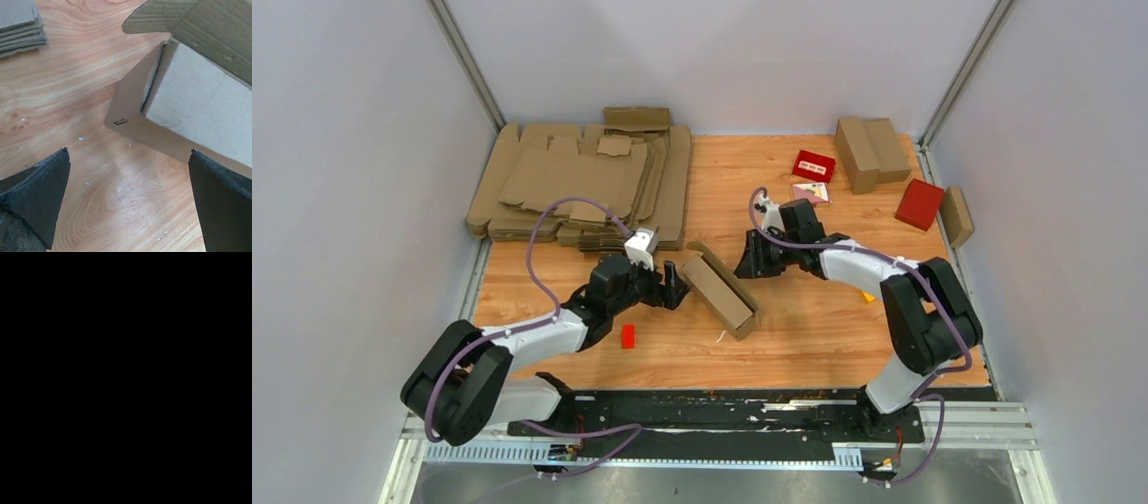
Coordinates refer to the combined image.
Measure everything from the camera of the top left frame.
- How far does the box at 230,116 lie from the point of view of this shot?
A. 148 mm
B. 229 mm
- A
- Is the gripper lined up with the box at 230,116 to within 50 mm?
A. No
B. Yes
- A
